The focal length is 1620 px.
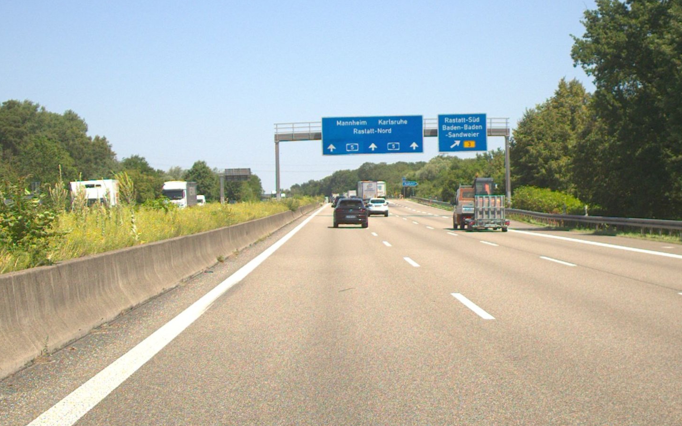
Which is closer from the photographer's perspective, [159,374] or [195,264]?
[159,374]

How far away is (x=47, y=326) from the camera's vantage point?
1593 cm

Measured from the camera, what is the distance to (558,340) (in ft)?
58.5

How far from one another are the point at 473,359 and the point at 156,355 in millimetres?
3128

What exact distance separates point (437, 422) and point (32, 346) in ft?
16.6

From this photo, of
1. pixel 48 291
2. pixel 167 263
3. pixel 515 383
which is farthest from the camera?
pixel 167 263

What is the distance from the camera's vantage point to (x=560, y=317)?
70.4 ft

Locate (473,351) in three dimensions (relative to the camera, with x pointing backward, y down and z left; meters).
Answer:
(-16.65, 1.42, -1.37)

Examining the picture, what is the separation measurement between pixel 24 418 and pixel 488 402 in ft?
11.6

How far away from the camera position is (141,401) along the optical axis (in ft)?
40.6

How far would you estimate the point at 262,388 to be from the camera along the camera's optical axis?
13217 millimetres

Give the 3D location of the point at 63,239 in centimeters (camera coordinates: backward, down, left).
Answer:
(-2003, 33, 342)

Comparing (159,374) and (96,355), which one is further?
(96,355)

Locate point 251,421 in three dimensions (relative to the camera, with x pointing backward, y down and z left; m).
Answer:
(-11.26, 1.44, 0.62)

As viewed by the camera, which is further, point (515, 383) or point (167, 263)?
point (167, 263)

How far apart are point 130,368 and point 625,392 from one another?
4543mm

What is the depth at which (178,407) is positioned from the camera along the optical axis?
472 inches

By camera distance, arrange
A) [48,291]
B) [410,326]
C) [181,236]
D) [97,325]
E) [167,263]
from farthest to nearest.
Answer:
[181,236] > [167,263] > [410,326] > [97,325] > [48,291]

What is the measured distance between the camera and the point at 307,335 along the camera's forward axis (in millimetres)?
18552

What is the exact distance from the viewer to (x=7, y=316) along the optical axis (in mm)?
14313

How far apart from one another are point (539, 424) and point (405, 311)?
448 inches

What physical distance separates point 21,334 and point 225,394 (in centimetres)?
271

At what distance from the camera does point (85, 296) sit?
727 inches
